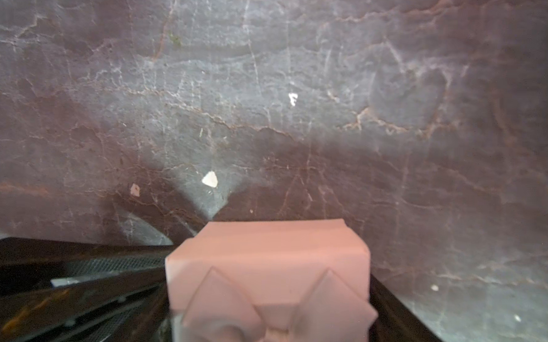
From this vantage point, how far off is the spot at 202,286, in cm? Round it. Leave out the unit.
7
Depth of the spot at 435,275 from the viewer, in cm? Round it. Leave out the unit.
11
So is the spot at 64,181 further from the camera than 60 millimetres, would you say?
yes
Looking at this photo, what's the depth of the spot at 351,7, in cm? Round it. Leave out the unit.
9
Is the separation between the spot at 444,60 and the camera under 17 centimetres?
yes
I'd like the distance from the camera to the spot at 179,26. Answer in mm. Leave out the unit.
105
